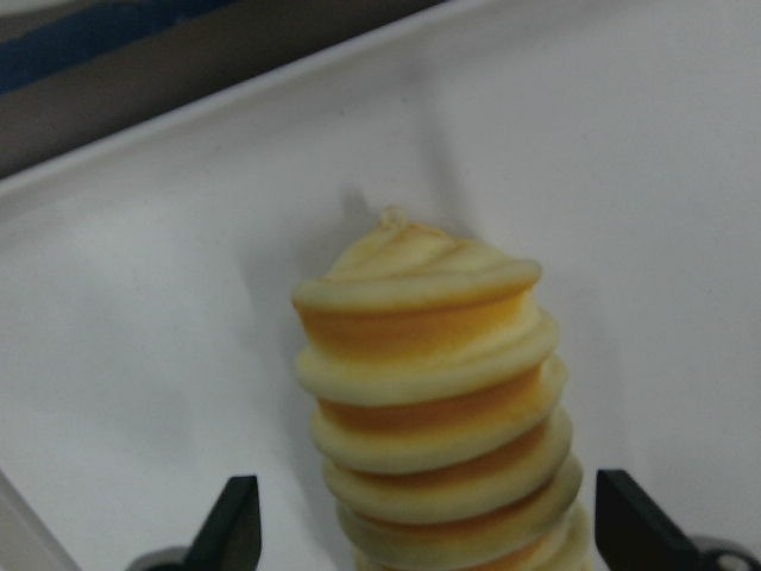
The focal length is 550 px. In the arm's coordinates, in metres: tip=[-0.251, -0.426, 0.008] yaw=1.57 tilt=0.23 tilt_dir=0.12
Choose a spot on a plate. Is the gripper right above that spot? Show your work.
Plate: at (574, 133)
Where the gripper would land: (423, 484)
Error right in the picture ≈ 0.039 m
Error up in the picture ≈ 0.097 m
Picture right, in the arm's axes = (cos(yaw), sin(yaw)) = (cos(1.57), sin(1.57)) = (0.001, 1.000)
Picture up, in the arm's axes = (-sin(yaw), cos(yaw)) = (-1.000, 0.001)
Move = error right × picture right + error up × picture up = 0.039 × (0.001, 1.000) + 0.097 × (-1.000, 0.001) = (-0.097, 0.039) m
Target = tip + move = (-0.251, -0.426) + (-0.097, 0.039) = (-0.348, -0.387) m
Length of the move = √((-0.097)² + 0.039²) = 0.105 m
Lined up (within 0.02 m)? 0.105 ≥ 0.02, so no
